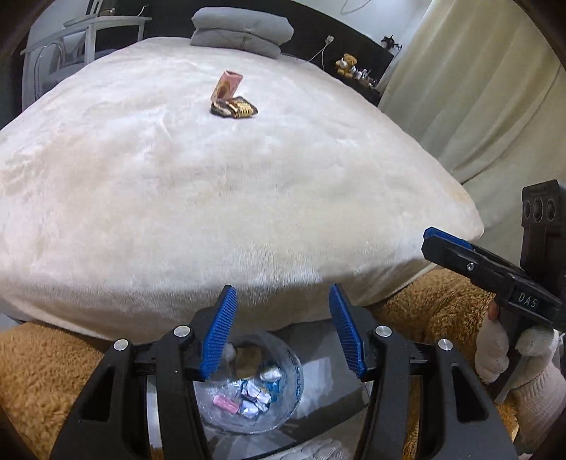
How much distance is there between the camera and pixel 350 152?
0.335m

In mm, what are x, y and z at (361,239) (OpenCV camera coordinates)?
(93, 4, 252)

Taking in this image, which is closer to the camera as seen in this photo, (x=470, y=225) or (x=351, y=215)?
(x=351, y=215)

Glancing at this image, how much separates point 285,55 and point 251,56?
86.0 cm

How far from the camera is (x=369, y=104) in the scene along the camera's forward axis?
895 mm

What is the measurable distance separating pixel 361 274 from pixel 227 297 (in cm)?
19.1

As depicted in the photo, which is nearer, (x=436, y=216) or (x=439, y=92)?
(x=436, y=216)

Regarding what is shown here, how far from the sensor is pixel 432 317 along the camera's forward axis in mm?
274

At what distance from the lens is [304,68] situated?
3.564 feet

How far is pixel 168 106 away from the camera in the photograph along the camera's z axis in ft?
0.807

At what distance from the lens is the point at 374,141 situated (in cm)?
45.0

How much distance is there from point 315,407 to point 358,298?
0.442 metres

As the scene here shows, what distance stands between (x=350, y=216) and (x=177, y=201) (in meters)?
0.194

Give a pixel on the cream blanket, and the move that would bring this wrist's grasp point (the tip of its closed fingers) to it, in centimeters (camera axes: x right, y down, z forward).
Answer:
(177, 184), offset (-10.0, -8.3, 5.2)

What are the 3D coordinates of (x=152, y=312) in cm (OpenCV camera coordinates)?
(-11.5, 6.7, 15.7)

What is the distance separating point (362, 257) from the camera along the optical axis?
24.9cm

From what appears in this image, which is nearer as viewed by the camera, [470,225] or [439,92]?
[470,225]

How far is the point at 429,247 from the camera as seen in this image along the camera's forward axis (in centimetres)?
13.2
